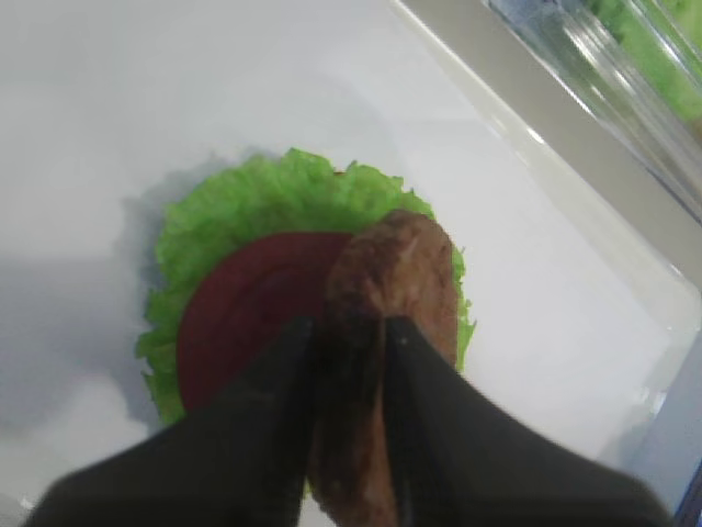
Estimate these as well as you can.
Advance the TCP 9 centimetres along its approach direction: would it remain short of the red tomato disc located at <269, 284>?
No.
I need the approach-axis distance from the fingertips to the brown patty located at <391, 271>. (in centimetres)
1.1 centimetres.
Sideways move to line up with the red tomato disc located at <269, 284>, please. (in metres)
Left by 0.026 metres.
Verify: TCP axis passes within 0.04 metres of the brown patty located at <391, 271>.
Yes.
